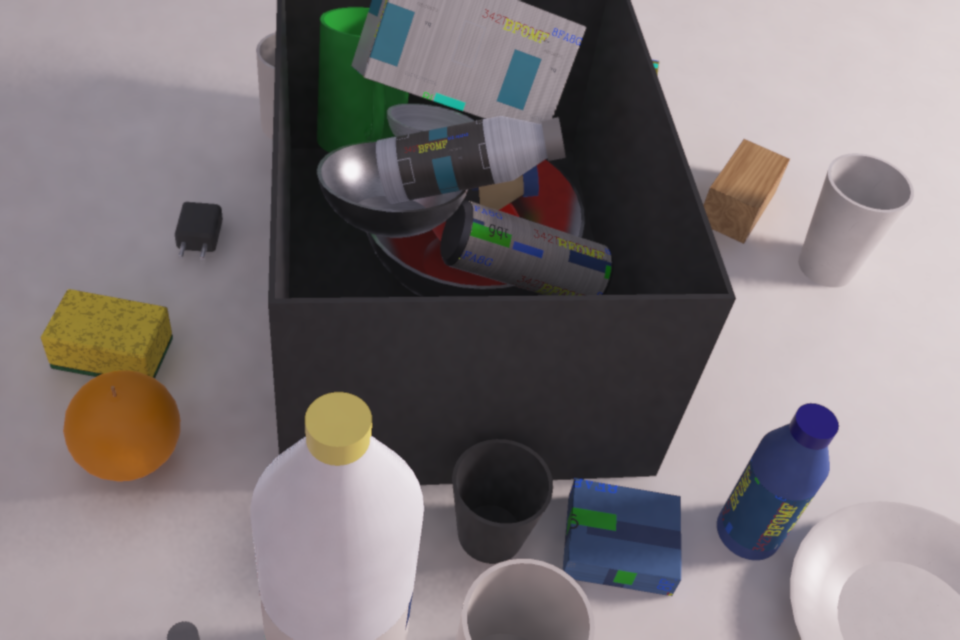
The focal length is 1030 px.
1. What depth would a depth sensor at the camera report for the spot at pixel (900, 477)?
0.867 m
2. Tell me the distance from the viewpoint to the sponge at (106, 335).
0.822 m
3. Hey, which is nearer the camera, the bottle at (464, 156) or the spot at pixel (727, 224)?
The bottle at (464, 156)
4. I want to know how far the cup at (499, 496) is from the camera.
0.795 m
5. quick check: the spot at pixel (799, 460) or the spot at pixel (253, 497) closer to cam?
The spot at pixel (253, 497)
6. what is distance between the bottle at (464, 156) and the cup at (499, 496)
0.260 m
